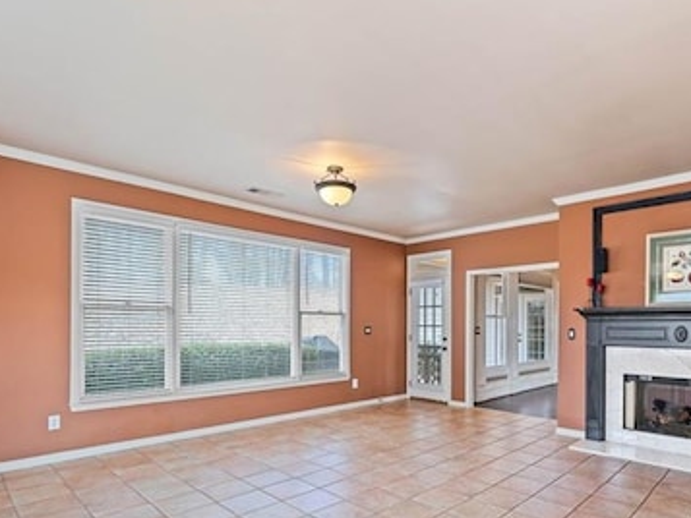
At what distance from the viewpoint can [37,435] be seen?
4219 mm

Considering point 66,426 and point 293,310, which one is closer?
point 66,426

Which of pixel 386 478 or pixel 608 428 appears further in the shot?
pixel 608 428

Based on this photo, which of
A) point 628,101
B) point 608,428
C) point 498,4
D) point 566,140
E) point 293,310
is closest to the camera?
point 498,4

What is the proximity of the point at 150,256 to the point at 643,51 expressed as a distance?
4.50 m

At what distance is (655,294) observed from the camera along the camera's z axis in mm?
3924

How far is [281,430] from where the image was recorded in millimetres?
5226

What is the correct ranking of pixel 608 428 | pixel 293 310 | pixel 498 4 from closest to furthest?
pixel 498 4, pixel 608 428, pixel 293 310

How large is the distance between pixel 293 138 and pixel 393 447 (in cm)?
295

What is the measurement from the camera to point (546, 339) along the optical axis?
339 inches

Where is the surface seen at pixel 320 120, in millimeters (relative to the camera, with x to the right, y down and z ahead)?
(-124, -919, 3375)

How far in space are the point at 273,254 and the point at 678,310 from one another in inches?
176

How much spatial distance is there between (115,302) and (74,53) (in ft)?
8.22

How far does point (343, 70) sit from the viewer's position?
2.73 metres

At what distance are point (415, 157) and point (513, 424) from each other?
3406mm

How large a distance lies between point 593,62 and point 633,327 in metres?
2.78

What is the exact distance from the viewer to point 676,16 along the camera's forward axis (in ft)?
6.57

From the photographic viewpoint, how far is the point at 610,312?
163 inches

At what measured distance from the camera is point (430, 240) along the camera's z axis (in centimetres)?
712

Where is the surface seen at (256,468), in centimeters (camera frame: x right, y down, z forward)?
(-72, 180, 386)

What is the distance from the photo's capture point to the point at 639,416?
3973 mm

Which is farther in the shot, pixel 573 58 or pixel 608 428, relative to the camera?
pixel 608 428

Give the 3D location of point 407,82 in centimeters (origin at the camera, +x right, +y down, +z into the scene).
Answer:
(39, -100, 277)
